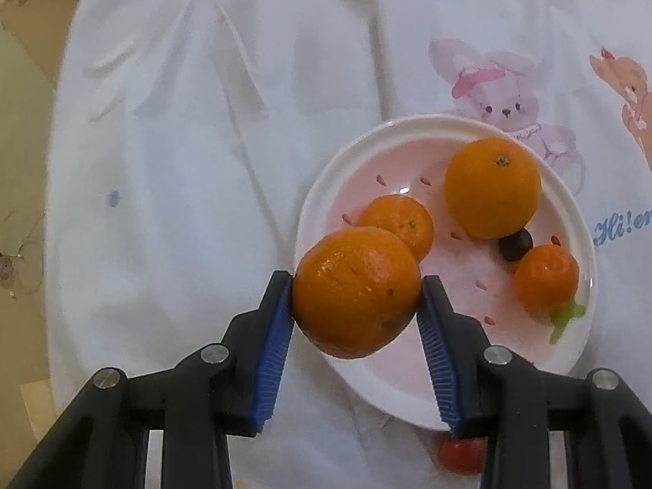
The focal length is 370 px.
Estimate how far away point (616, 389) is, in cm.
5.7
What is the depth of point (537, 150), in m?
0.262
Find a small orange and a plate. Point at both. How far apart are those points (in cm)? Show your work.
Small orange: pixel (357, 283), depth ≈ 10.4 cm
Plate: pixel (404, 155), depth ≈ 24.3 cm
Difference across the image ≈ 5.9 cm
Depth difference = 24.3 − 10.4 = 13.9 cm
Straight-line distance = √(difference across the image² + depth difference²) = √(5.9² + 13.9²) = 15.1 cm
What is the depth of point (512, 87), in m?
0.281
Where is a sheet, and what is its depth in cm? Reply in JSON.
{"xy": [273, 2], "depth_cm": 28.6}
